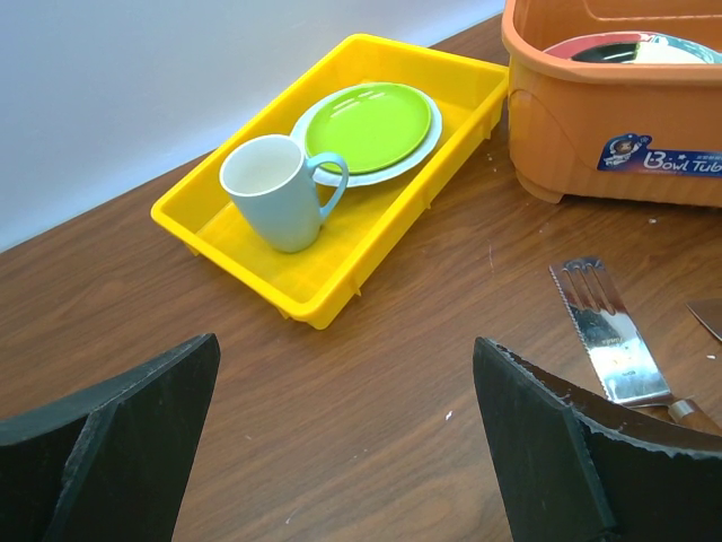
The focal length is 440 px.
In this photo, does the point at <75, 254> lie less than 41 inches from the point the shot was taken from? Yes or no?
yes
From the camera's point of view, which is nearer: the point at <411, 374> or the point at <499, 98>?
the point at <411, 374>
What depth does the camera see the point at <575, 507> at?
3.0 inches
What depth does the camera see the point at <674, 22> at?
19.4 inches
